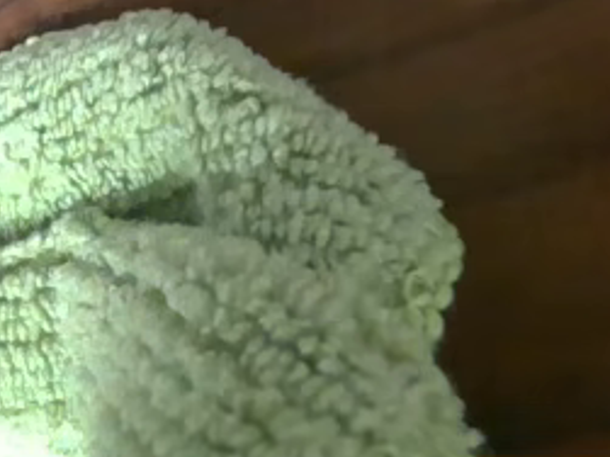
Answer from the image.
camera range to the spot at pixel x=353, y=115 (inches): 3.5
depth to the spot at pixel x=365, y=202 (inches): 3.2
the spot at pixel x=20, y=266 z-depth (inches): 3.8
